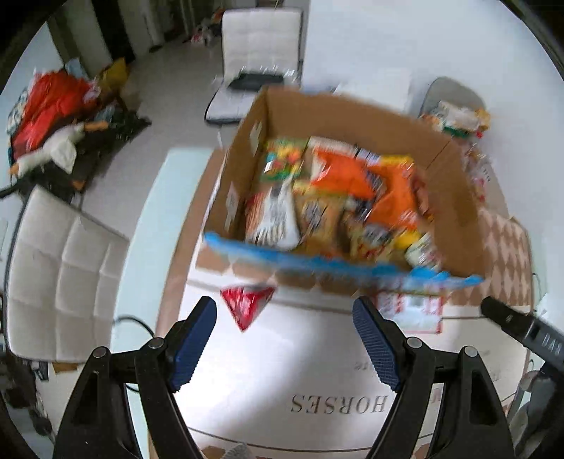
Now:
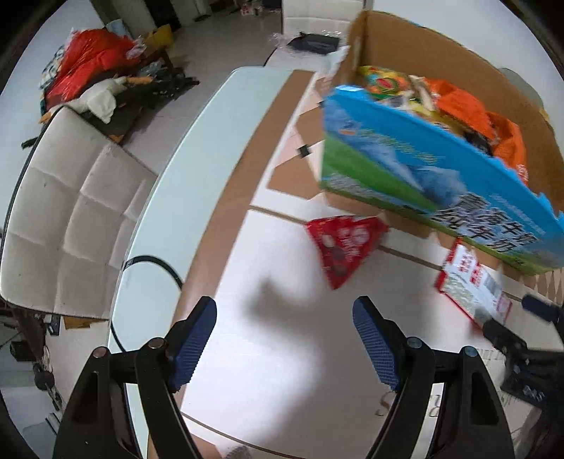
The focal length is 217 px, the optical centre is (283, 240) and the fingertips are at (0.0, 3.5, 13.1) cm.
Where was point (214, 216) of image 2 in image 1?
[165, 289]
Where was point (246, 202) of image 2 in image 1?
[184, 278]
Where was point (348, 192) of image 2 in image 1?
[249, 263]
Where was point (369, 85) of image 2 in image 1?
[265, 171]
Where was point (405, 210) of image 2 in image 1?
[292, 270]
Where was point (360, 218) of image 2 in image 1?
[246, 289]
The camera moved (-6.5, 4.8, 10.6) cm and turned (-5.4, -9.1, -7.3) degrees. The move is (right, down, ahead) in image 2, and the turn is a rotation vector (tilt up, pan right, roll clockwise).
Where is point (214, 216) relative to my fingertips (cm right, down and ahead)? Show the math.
In image 1: (165, 289)
Lens distortion: too large to triangulate
Depth: about 20.3 cm
Right of the camera: about -6.7 cm
Down from the camera: about -2.3 cm
From the fingertips = (right, down, depth) - fingertips = (-6.7, -2.3, 20.3) - (0.0, 3.5, 13.1) = (-6.7, -5.8, 7.2) cm
Between the fingers? no
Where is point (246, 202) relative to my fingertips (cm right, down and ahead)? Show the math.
In image 1: (184, 278)
Lens distortion: too large to triangulate
Depth: about 20.3 cm
Right of the camera = (x - centre x) * depth / focal length = (246 - 283) * 20.3 / 217 = -3.5 cm
Down from the camera = (y - centre y) * depth / focal length = (202 - 240) * 20.3 / 217 = -3.6 cm
From the fingertips = (right, down, depth) - fingertips = (-3.5, -3.6, 20.3) - (0.0, 3.5, 13.1) = (-3.5, -7.1, 7.2) cm
Between the fingers? no
